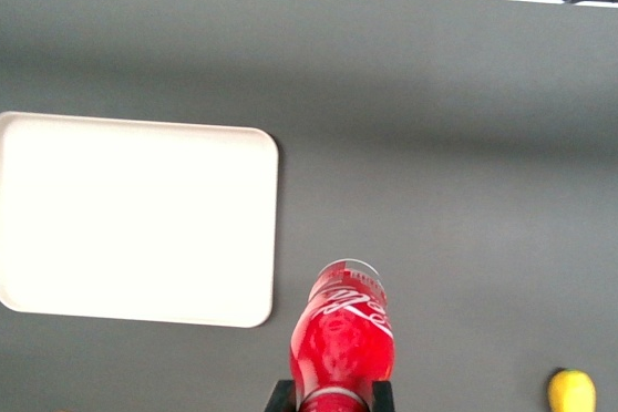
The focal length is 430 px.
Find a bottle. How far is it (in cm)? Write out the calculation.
Pixel: (342, 351)
Endpoints: (292, 376), (389, 376)
Apparent size = 389 - 292 = 97 px
Actual size ≈ 4.1 cm
Distance = focal length · actual size / apparent size = 430 · 4.1 / 97 = 18.2 cm
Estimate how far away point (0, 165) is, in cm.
56.0
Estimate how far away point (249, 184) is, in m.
0.563
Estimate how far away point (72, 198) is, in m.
0.566
